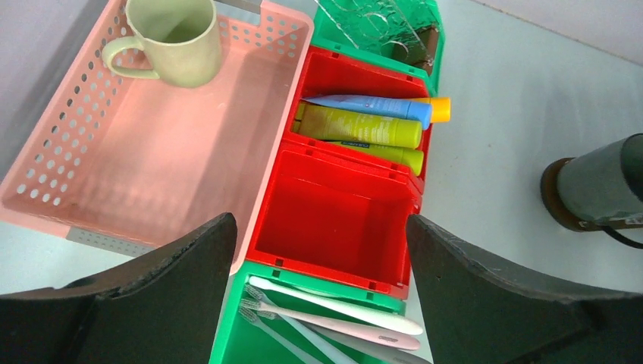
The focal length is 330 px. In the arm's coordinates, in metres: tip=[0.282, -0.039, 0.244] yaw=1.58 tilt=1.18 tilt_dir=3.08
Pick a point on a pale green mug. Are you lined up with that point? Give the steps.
Pale green mug: pixel (173, 24)
Spot straight below the gripper: (290, 260)
Offset right in the picture ≈ -0.154 m
Offset up in the picture ≈ 0.279 m
Picture right, in the arm's axes = (cos(yaw), sin(yaw)) = (cos(1.58), sin(1.58)) = (-0.009, 1.000)
Picture up, in the arm's axes = (-sin(yaw), cos(yaw)) = (-1.000, -0.009)
Move = offset right × picture right + offset up × picture up = -0.154 × (-0.009, 1.000) + 0.279 × (-1.000, -0.009) = (-0.278, -0.157) m
Target = tip + move = (0.282, -0.039) + (-0.278, -0.157) = (0.004, -0.196) m
Length of the move = √((-0.278)² + (-0.157)²) = 0.319 m
Lined up (within 0.02 m)? 0.319 ≥ 0.02, so no
